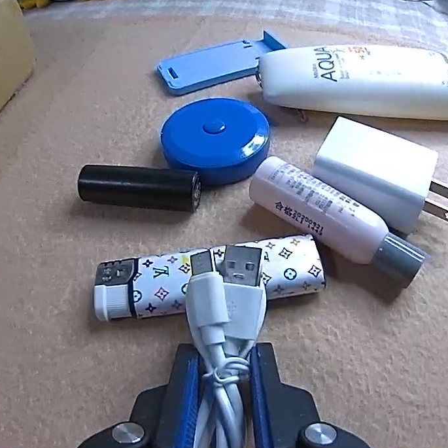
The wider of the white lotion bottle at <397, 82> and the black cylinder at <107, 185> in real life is the white lotion bottle.
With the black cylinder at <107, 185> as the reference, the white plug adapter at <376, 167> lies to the right in the picture.
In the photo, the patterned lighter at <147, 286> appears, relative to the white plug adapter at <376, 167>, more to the left.
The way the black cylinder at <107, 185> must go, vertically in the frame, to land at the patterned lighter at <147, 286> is down.
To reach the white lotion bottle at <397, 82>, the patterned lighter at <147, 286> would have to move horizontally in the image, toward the right.
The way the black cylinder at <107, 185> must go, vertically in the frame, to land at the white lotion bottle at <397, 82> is up.
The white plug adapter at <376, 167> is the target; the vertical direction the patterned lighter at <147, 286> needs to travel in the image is up.
